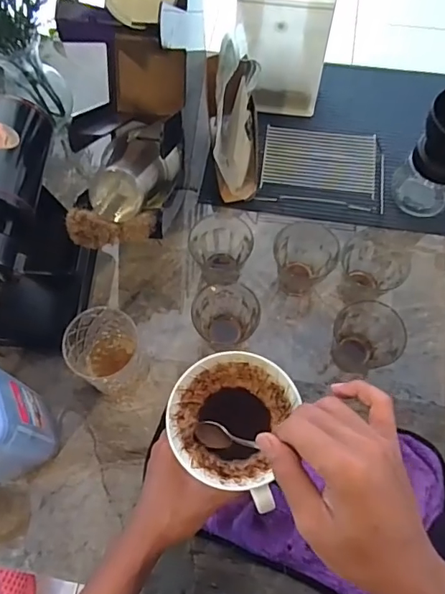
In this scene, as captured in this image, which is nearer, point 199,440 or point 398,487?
point 398,487

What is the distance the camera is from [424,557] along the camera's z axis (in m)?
0.301

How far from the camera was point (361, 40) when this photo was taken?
201.1 centimetres

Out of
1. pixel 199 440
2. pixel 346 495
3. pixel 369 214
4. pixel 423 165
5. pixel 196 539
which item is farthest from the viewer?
pixel 369 214

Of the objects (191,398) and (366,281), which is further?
(366,281)

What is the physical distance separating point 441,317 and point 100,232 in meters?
0.441

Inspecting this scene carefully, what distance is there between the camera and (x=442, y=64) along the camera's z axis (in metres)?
1.983

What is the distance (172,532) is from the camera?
44.2 centimetres

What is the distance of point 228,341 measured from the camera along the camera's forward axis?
611mm

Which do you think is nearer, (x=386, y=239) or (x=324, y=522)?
(x=324, y=522)

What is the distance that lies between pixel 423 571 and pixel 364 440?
8.6 centimetres

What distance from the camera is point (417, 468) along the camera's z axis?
56.3cm

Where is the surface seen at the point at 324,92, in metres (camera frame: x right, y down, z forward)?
(0.154, -0.312, 0.750)

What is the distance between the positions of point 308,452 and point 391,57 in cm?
214.4

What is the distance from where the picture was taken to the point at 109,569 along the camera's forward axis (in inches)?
16.46

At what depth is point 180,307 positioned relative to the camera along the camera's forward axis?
641 mm

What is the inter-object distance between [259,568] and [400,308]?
35.8 cm

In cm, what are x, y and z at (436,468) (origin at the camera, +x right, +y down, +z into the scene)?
(24.1, 19.5, 55.3)

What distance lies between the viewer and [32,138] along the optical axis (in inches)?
20.58

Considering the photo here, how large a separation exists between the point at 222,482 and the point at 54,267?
0.374 m

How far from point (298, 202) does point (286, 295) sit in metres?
0.141

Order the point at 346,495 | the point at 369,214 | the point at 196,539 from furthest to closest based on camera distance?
the point at 369,214, the point at 196,539, the point at 346,495

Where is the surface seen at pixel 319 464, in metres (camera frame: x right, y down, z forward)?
(0.059, 0.103, 0.297)
